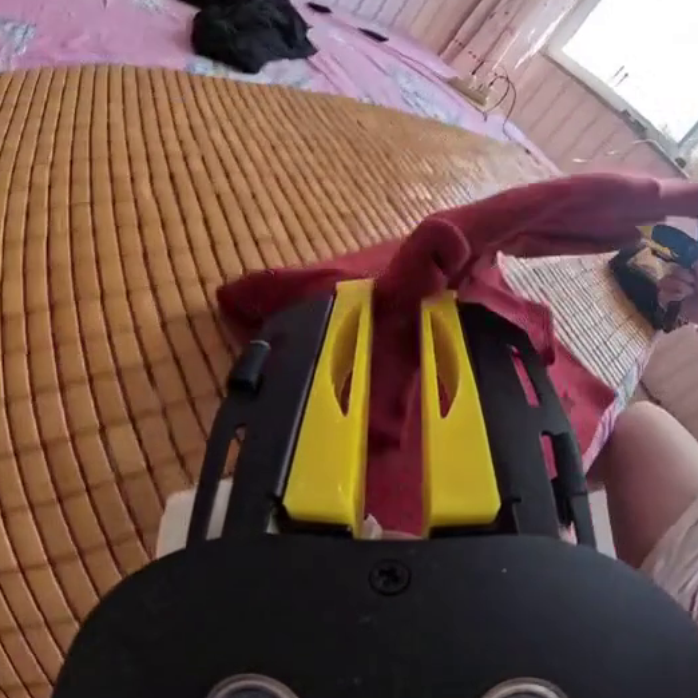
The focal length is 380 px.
<question>From the camera, how far is the spot at (690,35), in inches?</question>
<answer>about 35 inches</answer>
<question>What's the range from the camera to the spot at (80,257), in inches?</question>
<answer>about 12 inches</answer>
<question>The spot at (330,221) further away than the spot at (482,68)? (yes/no)</question>
<answer>no</answer>
<question>Camera distance of the spot at (157,332), in inches?</question>
<answer>about 12 inches</answer>
<question>Which is closer to where the photo was taken from, the spot at (564,2) or the spot at (622,363)?</question>
<answer>the spot at (622,363)</answer>
<question>Determine the distance from the spot at (690,35) to the spot at (157,332). In inches, please.</question>
<answer>about 95 inches</answer>
<question>How far apart, point to point, are the spot at (564,2) and the spot at (330,221), in inches?</question>
<answer>about 86 inches</answer>
